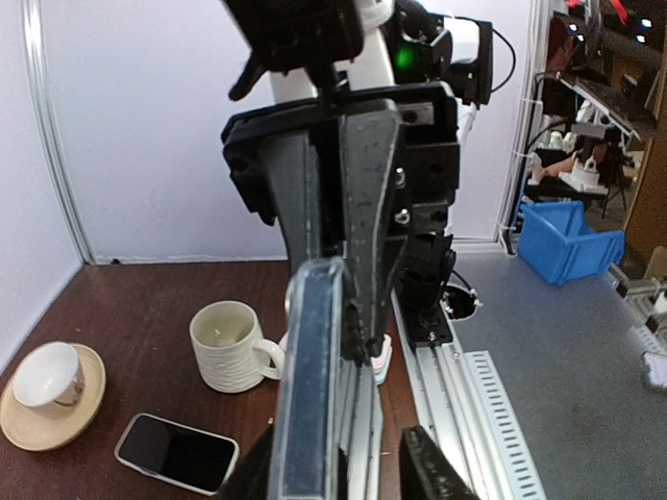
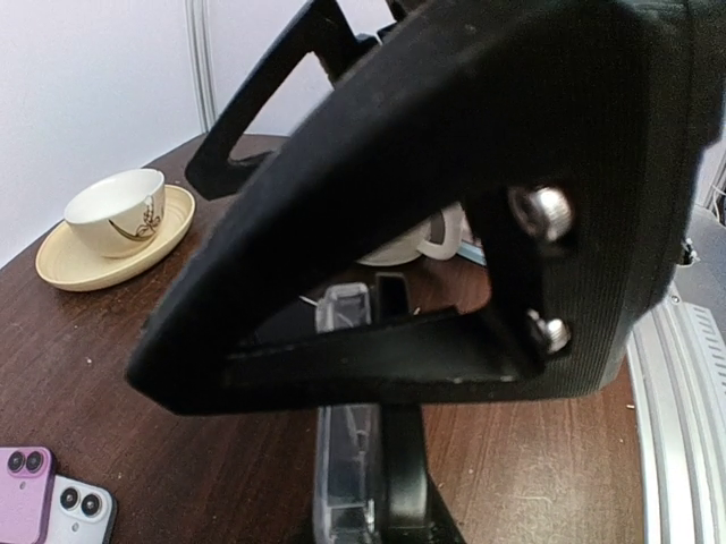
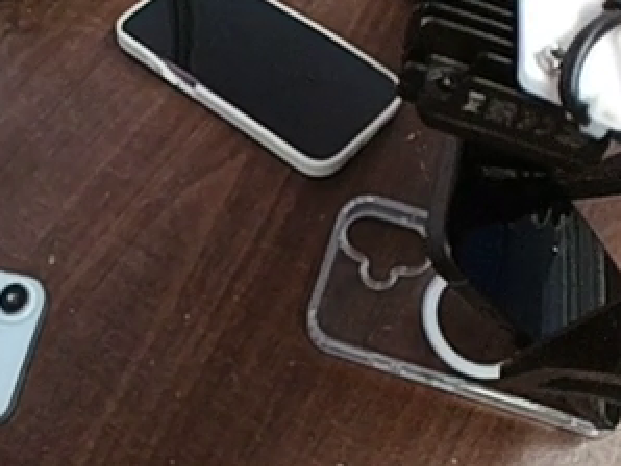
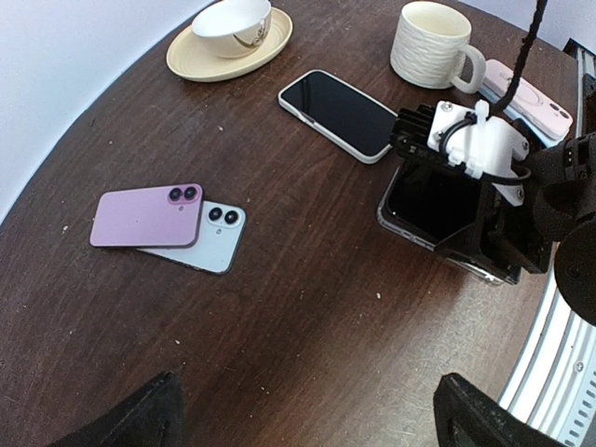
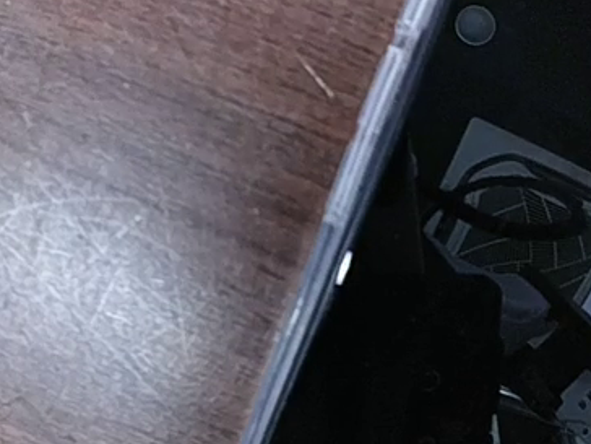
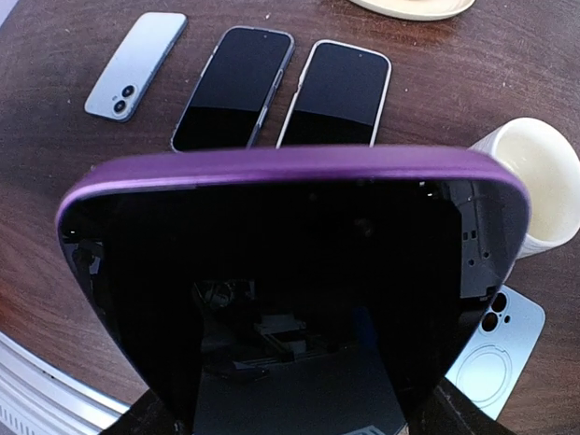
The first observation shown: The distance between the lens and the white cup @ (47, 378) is 37cm.
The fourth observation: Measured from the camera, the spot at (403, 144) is 18cm away.
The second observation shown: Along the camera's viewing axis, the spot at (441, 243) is 33cm out.
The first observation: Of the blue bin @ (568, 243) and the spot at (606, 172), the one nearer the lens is the blue bin @ (568, 243).
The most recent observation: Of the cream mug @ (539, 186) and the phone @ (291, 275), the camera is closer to the phone.
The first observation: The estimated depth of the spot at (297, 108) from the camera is 14cm.
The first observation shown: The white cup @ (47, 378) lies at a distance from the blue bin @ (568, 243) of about 89cm.
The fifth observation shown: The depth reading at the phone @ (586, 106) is 9cm.
